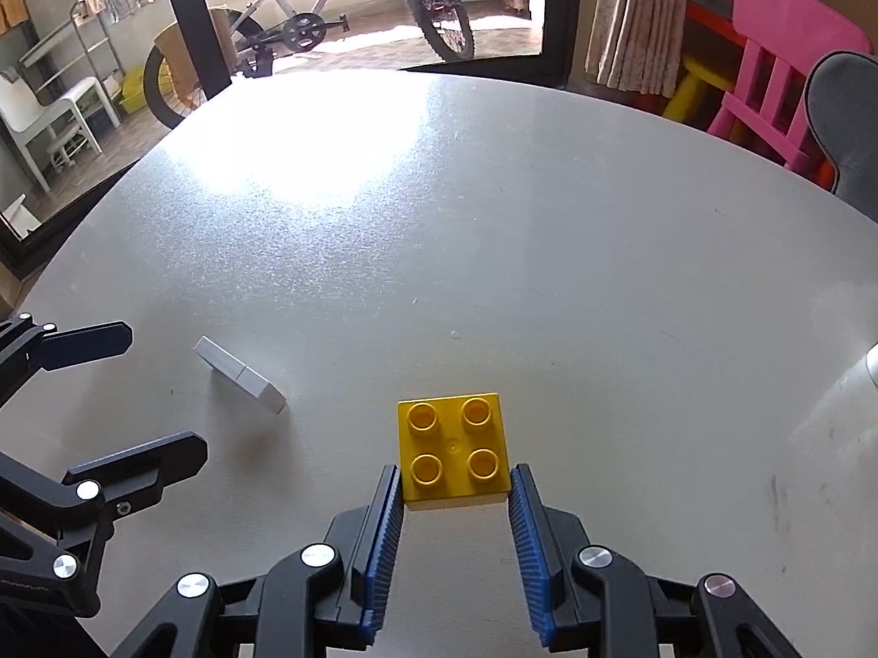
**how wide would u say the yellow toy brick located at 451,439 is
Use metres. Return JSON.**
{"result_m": 0.031}

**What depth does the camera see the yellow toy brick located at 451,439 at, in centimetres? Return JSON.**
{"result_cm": 12.2}

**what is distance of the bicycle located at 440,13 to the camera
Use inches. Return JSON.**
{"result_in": 41.9}

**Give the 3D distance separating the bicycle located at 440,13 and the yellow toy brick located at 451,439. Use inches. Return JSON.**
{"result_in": 62.7}

